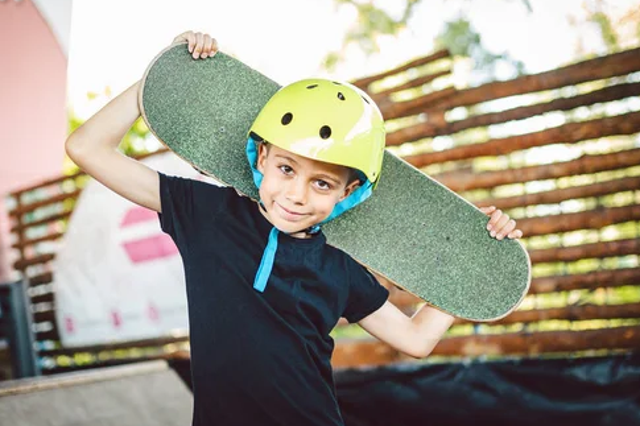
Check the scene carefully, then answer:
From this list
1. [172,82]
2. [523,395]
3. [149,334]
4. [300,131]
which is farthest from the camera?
[149,334]

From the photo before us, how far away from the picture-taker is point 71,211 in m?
5.81

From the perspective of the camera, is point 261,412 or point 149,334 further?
point 149,334

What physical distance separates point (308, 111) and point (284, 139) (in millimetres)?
91

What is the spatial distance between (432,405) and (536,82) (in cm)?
173

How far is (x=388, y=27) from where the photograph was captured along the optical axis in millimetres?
10544

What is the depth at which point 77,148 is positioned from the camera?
1.43 metres

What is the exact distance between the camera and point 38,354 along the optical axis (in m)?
5.91

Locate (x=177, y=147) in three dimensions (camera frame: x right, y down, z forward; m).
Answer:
(-0.37, -0.17, 1.66)

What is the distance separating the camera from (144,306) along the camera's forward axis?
16.2ft

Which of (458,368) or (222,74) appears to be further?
(458,368)

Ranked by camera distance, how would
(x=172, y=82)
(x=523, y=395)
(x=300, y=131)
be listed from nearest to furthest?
(x=300, y=131)
(x=172, y=82)
(x=523, y=395)

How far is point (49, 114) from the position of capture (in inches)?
209

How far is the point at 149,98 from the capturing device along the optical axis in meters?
1.57

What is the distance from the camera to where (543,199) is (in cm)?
345

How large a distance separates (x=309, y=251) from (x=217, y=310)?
0.26 meters

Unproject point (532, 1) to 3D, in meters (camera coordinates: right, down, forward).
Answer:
(2.35, -2.34, 7.27)

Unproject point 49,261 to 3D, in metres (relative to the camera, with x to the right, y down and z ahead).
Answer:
(-2.57, 0.46, 6.01)

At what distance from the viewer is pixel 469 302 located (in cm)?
180

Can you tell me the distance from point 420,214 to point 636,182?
1.86m

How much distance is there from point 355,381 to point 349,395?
0.08m

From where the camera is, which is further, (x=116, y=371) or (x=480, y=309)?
(x=116, y=371)

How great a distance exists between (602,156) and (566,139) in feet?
0.62
